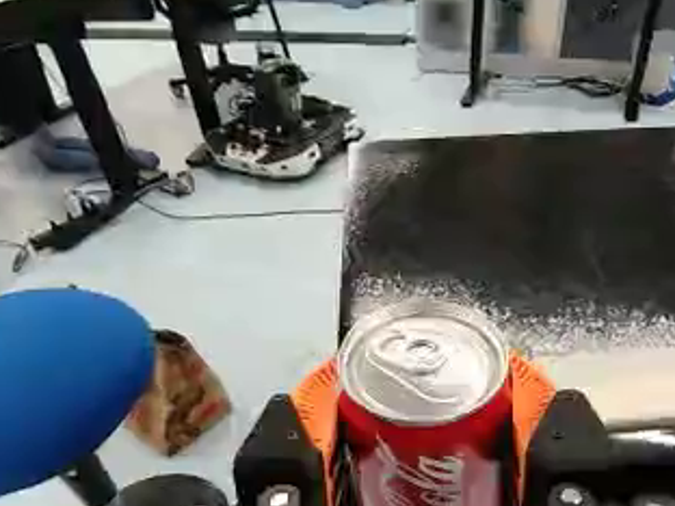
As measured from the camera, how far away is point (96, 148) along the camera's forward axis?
6.735ft

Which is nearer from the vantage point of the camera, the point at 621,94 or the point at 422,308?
the point at 422,308

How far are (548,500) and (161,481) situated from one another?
1088 millimetres

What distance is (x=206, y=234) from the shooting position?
1.982 m

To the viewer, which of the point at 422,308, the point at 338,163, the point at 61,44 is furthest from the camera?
the point at 338,163

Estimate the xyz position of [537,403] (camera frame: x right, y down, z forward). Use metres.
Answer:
(0.061, 0.046, 0.149)

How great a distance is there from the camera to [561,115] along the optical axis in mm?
2632

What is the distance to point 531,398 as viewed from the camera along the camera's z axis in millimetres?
152

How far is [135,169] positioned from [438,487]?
223.0cm

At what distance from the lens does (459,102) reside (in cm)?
290.9

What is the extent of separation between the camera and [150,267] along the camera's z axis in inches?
72.62

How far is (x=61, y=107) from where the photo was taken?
3.317 metres

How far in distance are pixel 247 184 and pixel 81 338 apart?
1.658 meters

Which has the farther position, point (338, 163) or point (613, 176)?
point (338, 163)

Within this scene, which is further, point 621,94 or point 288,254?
point 621,94

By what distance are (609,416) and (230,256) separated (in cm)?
167.2

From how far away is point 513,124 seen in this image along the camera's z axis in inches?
101.76

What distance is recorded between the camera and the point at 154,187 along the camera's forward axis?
2317 mm

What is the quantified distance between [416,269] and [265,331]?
116.6 centimetres

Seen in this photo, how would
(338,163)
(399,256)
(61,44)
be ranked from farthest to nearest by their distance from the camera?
1. (338,163)
2. (61,44)
3. (399,256)

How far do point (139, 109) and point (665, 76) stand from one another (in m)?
2.894

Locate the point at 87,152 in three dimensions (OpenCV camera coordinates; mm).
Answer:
(-1088, -437, 2538)

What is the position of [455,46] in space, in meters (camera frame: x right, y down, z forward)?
(0.745, -1.290, 3.259)
